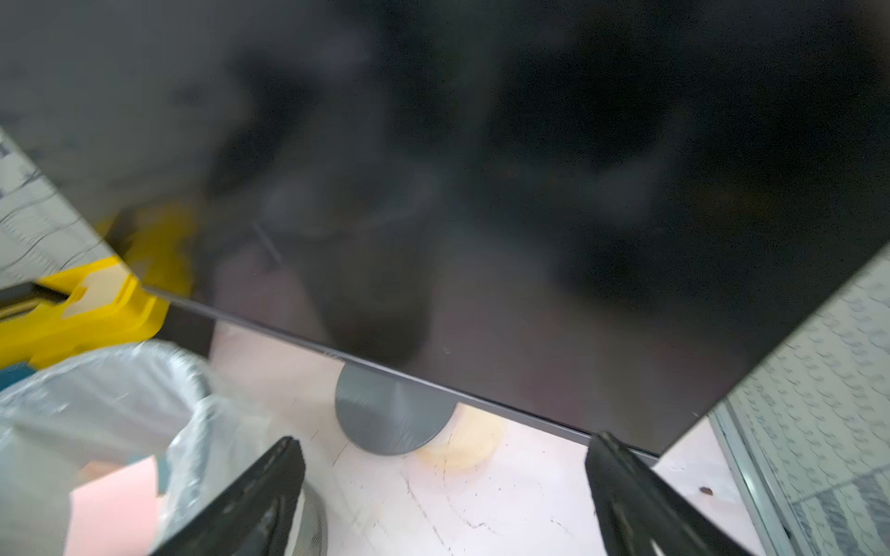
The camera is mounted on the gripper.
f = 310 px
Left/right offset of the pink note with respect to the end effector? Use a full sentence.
The left/right gap between the gripper fingers and the pink note measures 249 mm left.
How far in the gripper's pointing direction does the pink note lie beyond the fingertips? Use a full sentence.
The fingertips would draw level with the pink note after a forward move of 65 mm.
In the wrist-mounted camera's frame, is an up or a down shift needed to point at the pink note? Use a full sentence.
Judging by the wrist camera, the tool tip reaches alignment with the pink note by moving down.
